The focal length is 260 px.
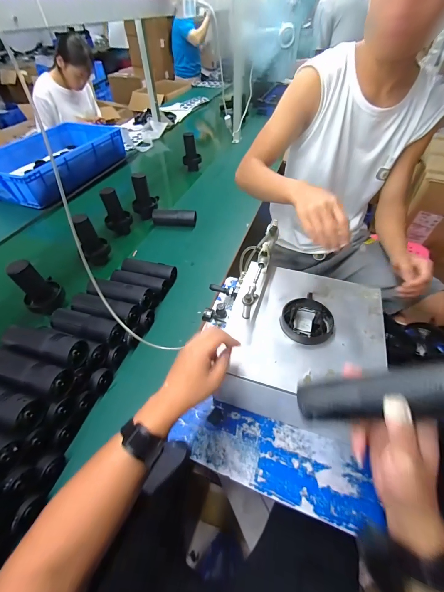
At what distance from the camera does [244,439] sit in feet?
1.76

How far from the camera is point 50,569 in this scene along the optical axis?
0.28m

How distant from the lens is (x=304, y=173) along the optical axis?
739mm

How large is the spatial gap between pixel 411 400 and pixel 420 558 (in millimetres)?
160

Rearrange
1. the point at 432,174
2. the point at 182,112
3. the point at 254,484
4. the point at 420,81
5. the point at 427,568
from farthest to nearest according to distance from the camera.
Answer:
the point at 182,112, the point at 432,174, the point at 420,81, the point at 254,484, the point at 427,568

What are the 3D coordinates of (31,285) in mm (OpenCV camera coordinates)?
(-505, -27, 693)

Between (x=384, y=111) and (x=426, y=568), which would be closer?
(x=426, y=568)

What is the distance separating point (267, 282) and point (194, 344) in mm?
282

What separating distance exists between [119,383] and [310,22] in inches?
87.85

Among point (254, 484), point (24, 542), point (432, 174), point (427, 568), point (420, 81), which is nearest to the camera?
point (427, 568)

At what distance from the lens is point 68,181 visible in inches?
49.98

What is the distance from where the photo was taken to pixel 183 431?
1.789 ft

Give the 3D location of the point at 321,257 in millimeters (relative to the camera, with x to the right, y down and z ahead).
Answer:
(325, -127, 857)

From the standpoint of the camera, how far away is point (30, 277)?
680mm

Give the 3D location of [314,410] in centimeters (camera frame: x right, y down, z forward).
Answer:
(11.5, 14.1, 32.4)

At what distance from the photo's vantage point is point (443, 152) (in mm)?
1458

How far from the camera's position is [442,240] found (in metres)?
1.36

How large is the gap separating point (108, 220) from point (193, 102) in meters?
1.94

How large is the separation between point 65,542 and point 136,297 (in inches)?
17.76

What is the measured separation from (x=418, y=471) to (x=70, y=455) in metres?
0.57

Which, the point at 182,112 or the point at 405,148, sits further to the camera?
the point at 182,112

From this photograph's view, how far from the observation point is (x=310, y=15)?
156.3cm

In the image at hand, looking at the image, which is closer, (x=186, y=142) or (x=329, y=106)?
(x=329, y=106)
